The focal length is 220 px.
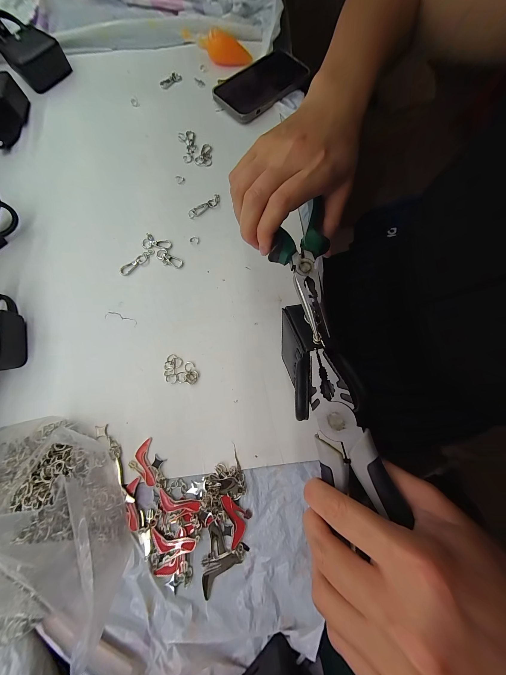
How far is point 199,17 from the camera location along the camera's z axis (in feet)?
1.304

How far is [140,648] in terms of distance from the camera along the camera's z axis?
7.88 inches

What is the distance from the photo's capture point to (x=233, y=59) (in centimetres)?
39.3

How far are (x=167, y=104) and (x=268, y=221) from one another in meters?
0.391

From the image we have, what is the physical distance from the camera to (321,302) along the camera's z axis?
171 millimetres

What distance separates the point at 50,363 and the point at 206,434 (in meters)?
0.211

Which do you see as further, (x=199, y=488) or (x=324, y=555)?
(x=199, y=488)

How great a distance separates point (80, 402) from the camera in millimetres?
254

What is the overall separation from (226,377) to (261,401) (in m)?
0.049

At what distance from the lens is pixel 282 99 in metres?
0.363

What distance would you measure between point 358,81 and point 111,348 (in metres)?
0.355

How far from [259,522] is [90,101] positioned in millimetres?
661

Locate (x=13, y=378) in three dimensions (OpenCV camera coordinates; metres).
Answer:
(-0.284, 0.049, 0.262)

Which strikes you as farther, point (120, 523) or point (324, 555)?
point (120, 523)

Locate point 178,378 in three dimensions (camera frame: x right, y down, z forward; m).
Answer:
(-0.088, 0.049, 0.261)

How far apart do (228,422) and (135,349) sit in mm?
142

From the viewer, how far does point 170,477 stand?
0.776ft

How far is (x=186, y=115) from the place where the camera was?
35.5 cm

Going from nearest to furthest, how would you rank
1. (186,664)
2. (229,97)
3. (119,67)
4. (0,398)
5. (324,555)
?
(324,555), (186,664), (0,398), (229,97), (119,67)

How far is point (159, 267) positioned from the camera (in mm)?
295

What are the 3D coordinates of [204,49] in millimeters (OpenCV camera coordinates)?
(-81, -486, 373)

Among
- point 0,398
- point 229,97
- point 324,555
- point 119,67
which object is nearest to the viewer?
point 324,555

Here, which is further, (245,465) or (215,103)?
(215,103)
